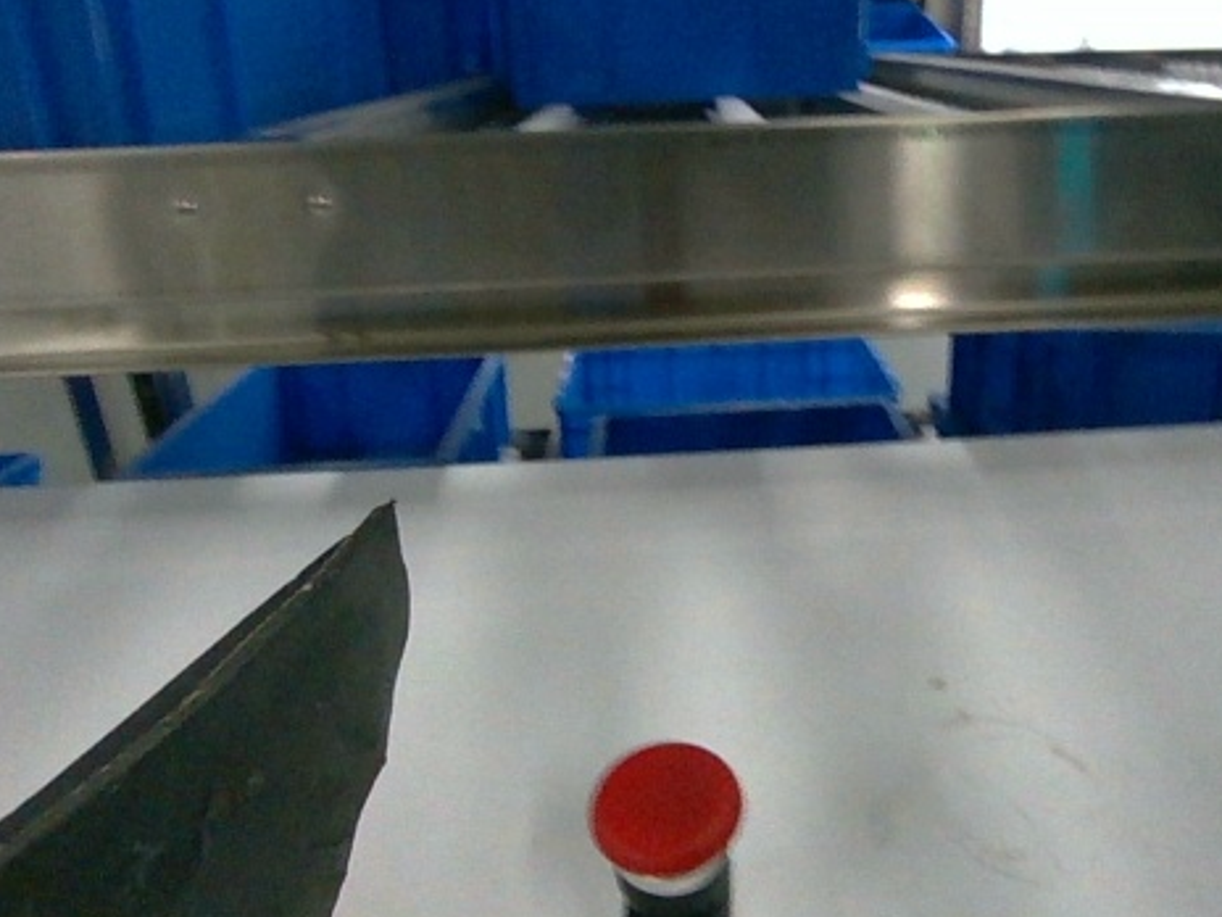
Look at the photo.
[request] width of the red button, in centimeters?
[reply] 3.7 cm.
